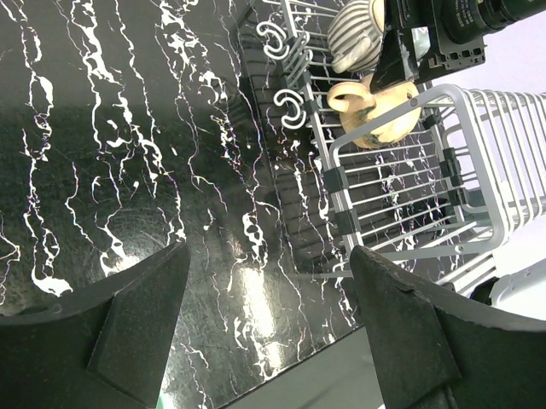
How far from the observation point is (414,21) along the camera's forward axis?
344 millimetres

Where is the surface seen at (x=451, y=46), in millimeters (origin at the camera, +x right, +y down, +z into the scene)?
(187, -170, 346)

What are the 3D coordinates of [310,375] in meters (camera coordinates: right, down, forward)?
(0.047, 0.219, 0.431)

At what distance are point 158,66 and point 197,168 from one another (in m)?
0.13

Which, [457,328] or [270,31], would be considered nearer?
[457,328]

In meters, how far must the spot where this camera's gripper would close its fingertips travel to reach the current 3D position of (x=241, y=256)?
0.27

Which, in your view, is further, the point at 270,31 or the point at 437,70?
the point at 270,31

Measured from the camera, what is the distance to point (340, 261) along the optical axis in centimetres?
50.1

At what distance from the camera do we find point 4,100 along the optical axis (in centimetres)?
30.0

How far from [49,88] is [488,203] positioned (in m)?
0.42

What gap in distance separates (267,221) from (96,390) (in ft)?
1.21

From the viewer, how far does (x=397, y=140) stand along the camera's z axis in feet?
1.54

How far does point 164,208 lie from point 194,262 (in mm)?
69

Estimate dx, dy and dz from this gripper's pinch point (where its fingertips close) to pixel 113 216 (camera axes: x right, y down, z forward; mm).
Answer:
(-160, -11, 186)

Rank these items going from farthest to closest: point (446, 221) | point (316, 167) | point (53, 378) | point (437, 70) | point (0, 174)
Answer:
point (446, 221) → point (316, 167) → point (437, 70) → point (0, 174) → point (53, 378)

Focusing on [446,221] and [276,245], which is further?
[446,221]

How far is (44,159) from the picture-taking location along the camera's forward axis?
0.31 meters

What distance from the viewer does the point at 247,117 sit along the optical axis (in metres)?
0.45

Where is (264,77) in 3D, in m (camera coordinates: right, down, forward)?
(-0.015, -0.189, 0.479)

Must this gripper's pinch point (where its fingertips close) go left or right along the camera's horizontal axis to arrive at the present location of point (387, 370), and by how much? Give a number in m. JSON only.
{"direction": "right", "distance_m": 0.038}

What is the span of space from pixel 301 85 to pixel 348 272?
0.25 metres

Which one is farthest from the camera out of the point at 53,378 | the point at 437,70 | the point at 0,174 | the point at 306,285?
the point at 306,285

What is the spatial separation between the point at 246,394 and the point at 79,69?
0.40m

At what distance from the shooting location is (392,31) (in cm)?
35.9

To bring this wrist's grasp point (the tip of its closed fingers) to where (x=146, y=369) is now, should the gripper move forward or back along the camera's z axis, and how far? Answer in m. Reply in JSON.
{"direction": "back", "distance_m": 0.049}

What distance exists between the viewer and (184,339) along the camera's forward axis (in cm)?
35.3

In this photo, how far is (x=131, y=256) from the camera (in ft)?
1.11
